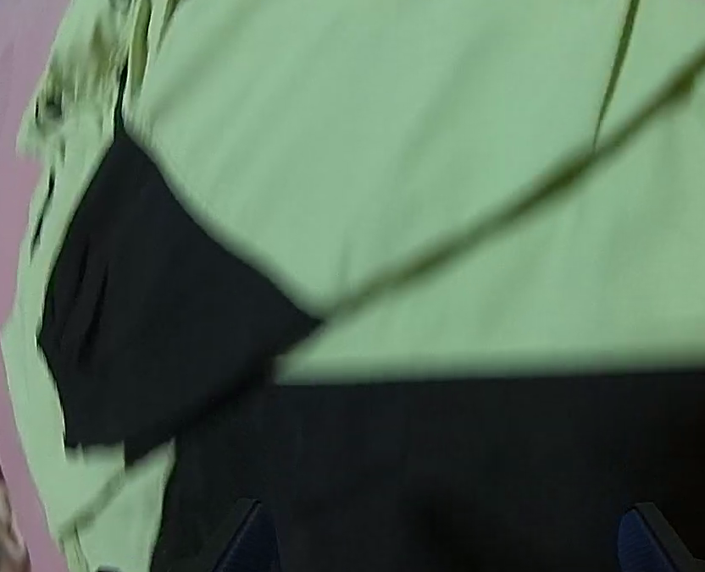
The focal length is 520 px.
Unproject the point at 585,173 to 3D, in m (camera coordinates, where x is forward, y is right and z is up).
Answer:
(0.164, 0.078, 0.041)

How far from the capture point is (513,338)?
0.557 feet

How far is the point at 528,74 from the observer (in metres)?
0.18

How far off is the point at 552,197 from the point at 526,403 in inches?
2.81

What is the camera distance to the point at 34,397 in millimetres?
344

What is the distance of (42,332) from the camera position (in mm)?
341

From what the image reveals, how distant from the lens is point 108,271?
30.1 centimetres

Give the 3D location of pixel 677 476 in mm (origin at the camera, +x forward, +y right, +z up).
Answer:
(130, 99, -57)

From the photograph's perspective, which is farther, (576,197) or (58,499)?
(58,499)

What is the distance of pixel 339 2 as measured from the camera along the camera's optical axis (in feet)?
0.77

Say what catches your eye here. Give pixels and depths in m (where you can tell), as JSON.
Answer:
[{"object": "black hem", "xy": [594, 473], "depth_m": 0.146}, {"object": "jacket", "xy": [424, 134]}]

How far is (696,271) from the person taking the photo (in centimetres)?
14.0

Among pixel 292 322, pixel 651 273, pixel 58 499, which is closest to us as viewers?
pixel 651 273

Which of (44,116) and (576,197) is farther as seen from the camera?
(44,116)

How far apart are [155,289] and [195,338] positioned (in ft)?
0.15

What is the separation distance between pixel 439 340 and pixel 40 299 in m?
0.32

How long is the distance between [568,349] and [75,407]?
296mm

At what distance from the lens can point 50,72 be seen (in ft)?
1.31
